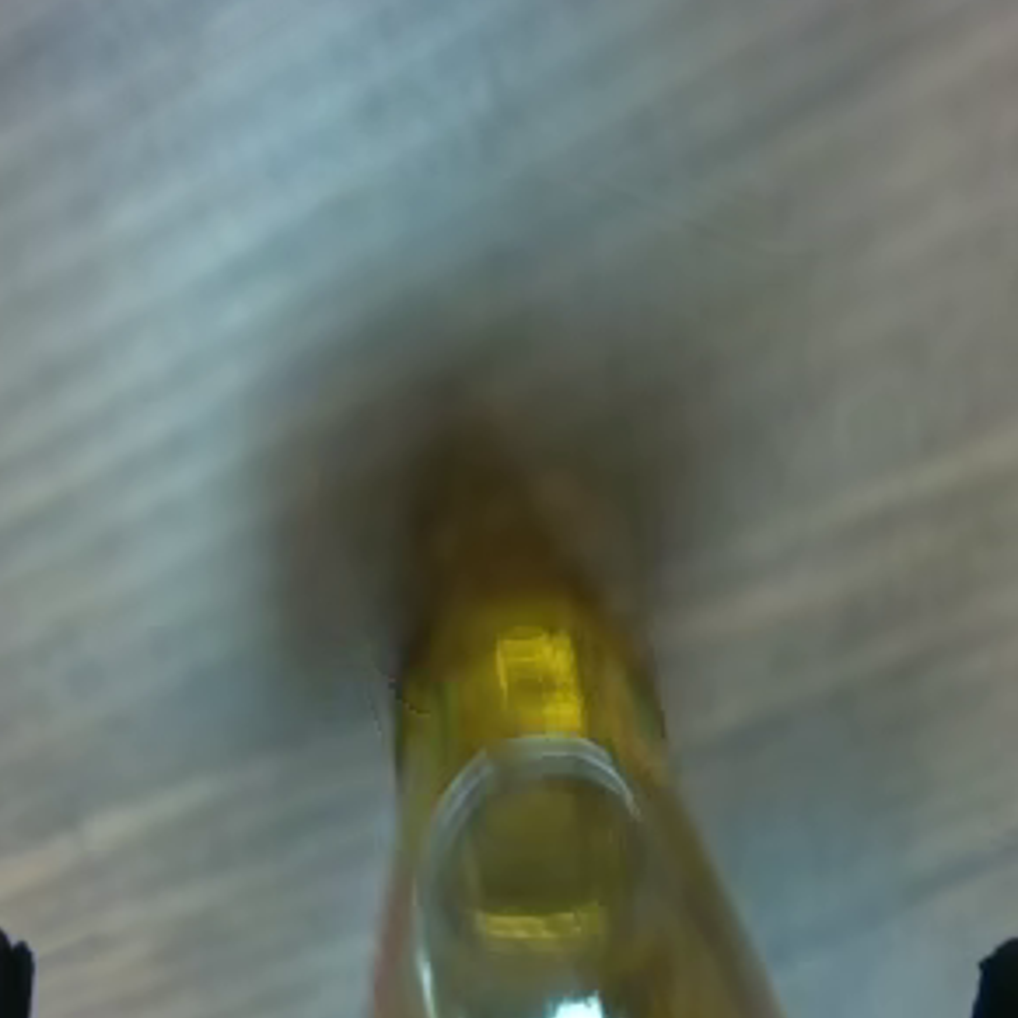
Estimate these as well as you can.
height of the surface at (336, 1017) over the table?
0.0 centimetres
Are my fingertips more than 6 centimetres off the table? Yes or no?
yes
